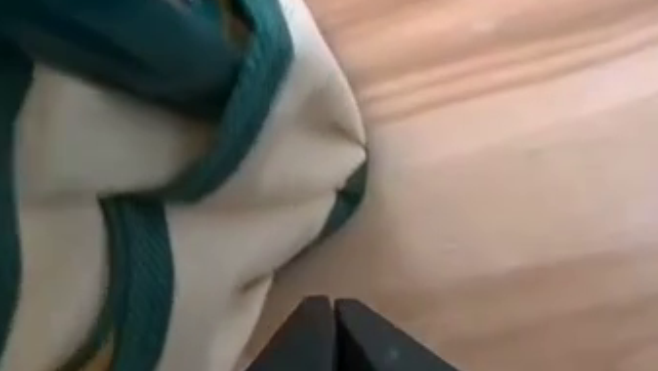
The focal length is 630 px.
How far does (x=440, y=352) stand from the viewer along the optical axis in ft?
0.64

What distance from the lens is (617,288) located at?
179 millimetres

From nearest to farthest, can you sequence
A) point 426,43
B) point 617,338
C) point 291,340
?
point 291,340, point 617,338, point 426,43

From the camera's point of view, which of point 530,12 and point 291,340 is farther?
point 530,12

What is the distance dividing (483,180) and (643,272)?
49 millimetres

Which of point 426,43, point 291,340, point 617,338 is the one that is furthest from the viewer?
point 426,43

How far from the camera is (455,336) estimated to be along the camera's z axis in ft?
0.63

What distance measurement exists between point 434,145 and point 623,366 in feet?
0.27

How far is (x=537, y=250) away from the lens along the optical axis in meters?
0.19

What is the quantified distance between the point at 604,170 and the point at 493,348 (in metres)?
0.06

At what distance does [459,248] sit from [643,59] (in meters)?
0.07

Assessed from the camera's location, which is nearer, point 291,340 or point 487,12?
point 291,340

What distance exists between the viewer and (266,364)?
7.7cm

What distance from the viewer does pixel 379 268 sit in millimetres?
201

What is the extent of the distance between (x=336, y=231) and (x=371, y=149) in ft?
0.09

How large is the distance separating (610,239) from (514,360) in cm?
4.4

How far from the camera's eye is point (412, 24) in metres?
0.20

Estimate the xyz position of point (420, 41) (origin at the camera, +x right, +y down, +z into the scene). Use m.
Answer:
(0.028, -0.044, 0.200)

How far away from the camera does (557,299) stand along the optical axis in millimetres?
184

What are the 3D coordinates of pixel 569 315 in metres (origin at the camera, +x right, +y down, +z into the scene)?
(0.067, 0.037, 0.183)

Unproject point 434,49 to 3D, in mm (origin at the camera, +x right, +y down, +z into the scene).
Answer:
(32, -41, 198)

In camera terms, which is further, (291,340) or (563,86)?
(563,86)

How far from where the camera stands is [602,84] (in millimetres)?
182
